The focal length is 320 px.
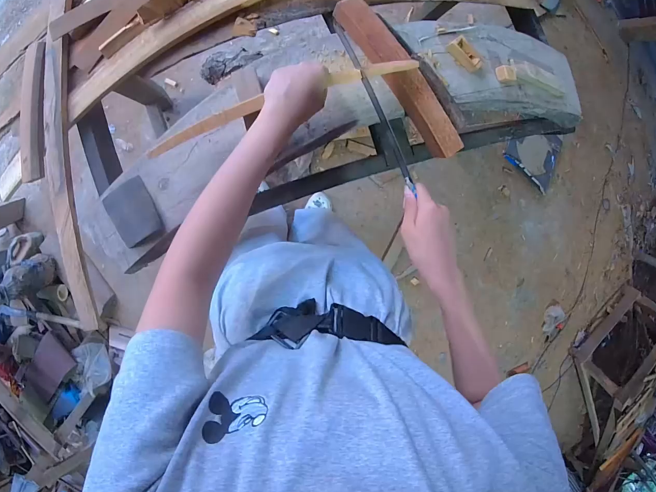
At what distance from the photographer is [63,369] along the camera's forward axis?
3.117 ft

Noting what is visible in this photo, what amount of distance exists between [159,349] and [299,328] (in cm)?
15.3

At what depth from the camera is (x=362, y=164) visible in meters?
0.573

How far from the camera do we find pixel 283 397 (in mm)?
210

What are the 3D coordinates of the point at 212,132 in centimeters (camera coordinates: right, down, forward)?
(-16.9, -17.4, 43.6)

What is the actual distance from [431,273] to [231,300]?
0.812 feet

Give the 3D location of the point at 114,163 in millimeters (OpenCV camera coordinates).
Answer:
(-424, -181, 526)

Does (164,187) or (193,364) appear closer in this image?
(193,364)

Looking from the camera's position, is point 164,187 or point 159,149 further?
point 164,187

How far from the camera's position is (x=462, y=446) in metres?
0.180

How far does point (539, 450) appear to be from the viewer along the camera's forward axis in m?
0.172

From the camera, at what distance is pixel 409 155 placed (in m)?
0.565

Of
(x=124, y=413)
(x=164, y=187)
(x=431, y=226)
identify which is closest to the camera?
(x=124, y=413)

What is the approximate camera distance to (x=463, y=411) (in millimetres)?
219

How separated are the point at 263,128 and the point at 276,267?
0.594 feet

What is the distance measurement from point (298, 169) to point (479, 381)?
99.9 centimetres

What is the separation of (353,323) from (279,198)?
0.990 ft

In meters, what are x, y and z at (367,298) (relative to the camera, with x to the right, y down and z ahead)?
(0.049, 0.064, 0.383)

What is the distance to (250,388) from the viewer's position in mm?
224

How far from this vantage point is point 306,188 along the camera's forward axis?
562 millimetres

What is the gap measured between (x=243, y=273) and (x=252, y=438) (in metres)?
0.279

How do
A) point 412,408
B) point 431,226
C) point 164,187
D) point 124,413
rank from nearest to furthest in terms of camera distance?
1. point 124,413
2. point 412,408
3. point 431,226
4. point 164,187
